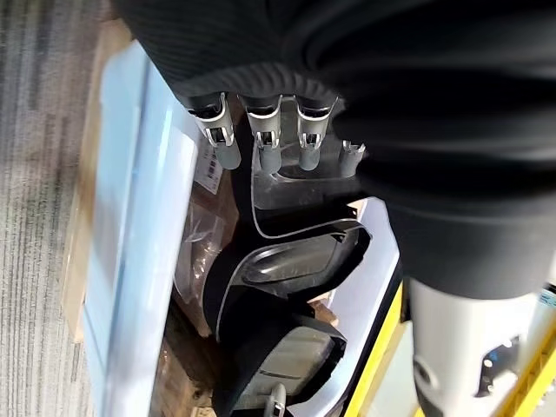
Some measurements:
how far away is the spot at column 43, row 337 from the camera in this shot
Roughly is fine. Roughly 57 cm from the viewpoint.
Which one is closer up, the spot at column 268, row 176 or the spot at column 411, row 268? The spot at column 411, row 268 sits closer.
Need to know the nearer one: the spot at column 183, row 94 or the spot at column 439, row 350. The spot at column 439, row 350 is closer.
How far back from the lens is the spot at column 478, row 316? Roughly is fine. Depth: 6 cm.
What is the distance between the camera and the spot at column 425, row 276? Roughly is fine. Somewhere near 6 cm.
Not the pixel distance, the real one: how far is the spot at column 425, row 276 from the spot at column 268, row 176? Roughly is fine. It's about 23 cm.
